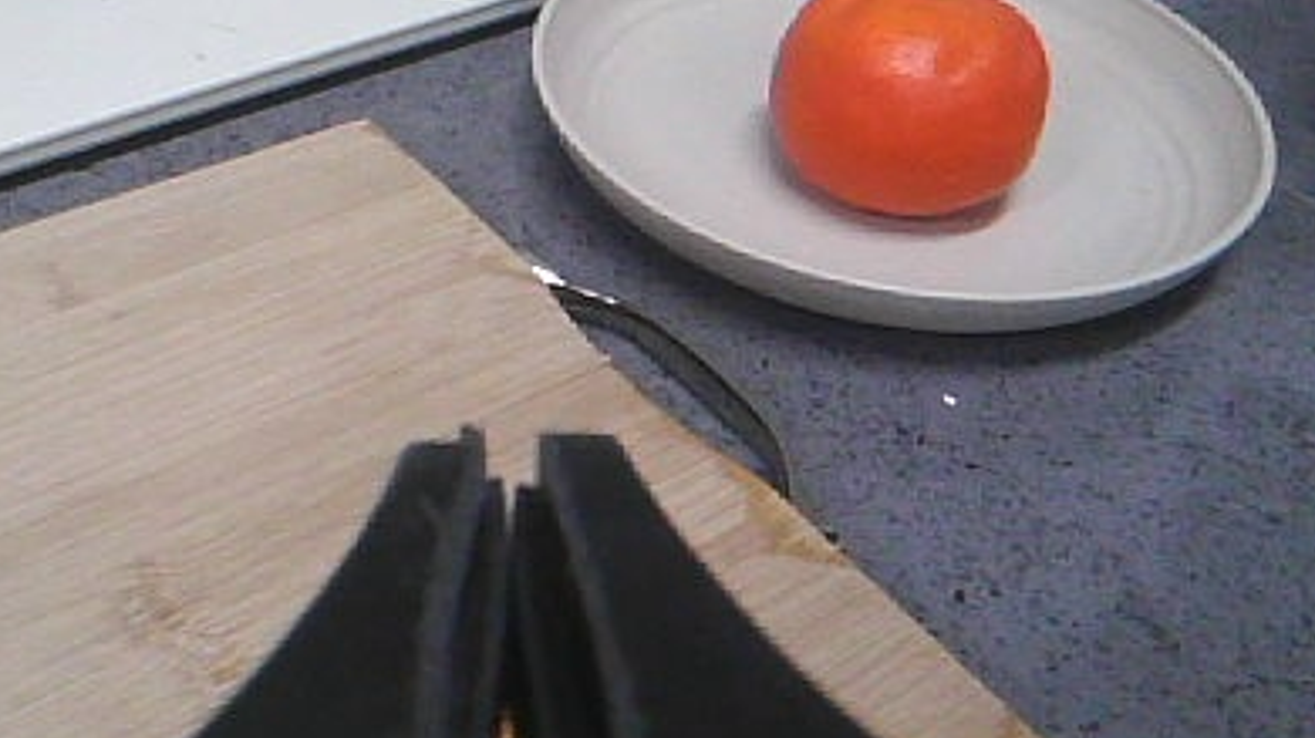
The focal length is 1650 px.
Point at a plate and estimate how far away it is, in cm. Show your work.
Location: (1154, 170)
Opposite edges: (533, 60), (1268, 182)
Apparent size = sqrt((1268 - 533)^2 + (182 - 60)^2) = 745 px
Real size: about 19.3 cm
Distance = focal length * real size / apparent size = 1650 * 19.3 / 745 = 42.7 cm
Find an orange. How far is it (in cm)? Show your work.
Location: (915, 79)
Opposite edges: (770, 92), (1046, 92)
Apparent size = 1046 - 770 = 276 px
Real size: about 6.9 cm
Distance = focal length * real size / apparent size = 1650 * 6.9 / 276 = 41.2 cm
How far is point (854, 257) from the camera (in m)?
0.425
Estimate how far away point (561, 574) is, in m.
0.104
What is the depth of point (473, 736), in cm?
9.5
